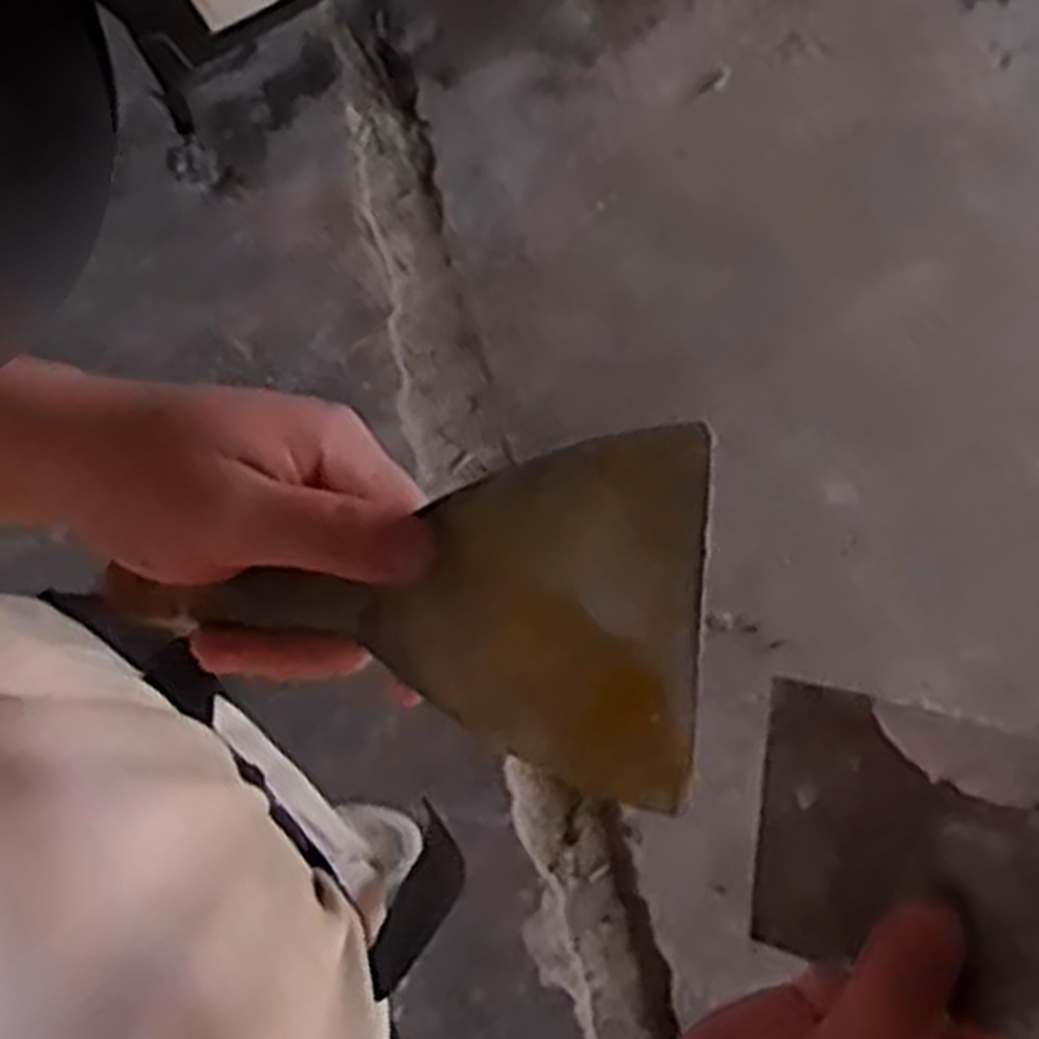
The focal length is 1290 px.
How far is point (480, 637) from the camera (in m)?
0.361
